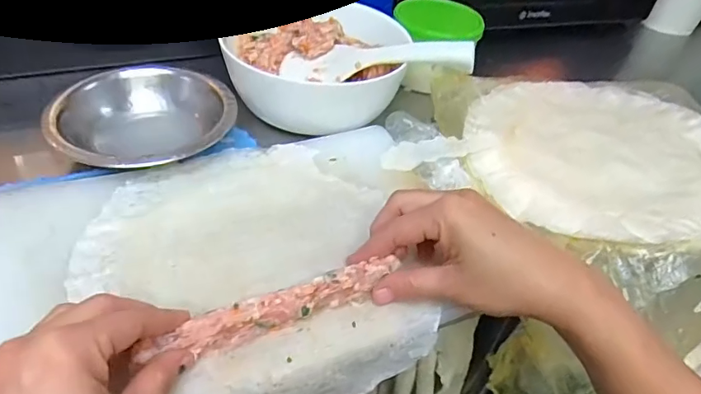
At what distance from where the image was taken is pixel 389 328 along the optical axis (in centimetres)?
31.1

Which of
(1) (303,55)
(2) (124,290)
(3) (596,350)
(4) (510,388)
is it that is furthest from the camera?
(1) (303,55)

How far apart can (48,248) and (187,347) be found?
5.27 inches

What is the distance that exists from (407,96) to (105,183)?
1.092ft

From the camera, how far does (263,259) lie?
0.346 m

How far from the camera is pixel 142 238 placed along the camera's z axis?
344mm

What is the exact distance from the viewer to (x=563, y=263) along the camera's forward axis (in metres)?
0.295

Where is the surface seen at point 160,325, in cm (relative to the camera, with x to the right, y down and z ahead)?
(-10.3, 6.9, 26.3)

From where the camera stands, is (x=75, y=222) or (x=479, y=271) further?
(x=75, y=222)

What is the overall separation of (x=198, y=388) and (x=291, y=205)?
0.155 m

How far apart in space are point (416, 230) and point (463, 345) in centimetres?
19.0

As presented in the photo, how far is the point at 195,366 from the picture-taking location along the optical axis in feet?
0.918

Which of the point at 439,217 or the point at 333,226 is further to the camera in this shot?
the point at 333,226

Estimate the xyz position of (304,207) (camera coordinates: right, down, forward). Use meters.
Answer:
(-0.036, 0.008, 0.383)

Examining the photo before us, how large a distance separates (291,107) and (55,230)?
213 millimetres

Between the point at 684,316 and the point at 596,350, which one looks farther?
the point at 684,316

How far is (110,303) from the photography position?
25.3cm

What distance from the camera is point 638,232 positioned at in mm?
372

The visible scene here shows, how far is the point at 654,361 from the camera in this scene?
0.272 meters

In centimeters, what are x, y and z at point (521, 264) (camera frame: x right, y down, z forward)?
(10.0, 3.9, 28.3)

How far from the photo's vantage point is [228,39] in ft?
1.571

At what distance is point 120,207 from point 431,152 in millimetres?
260

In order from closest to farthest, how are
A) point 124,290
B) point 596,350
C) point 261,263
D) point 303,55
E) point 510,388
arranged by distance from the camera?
point 596,350
point 124,290
point 261,263
point 510,388
point 303,55
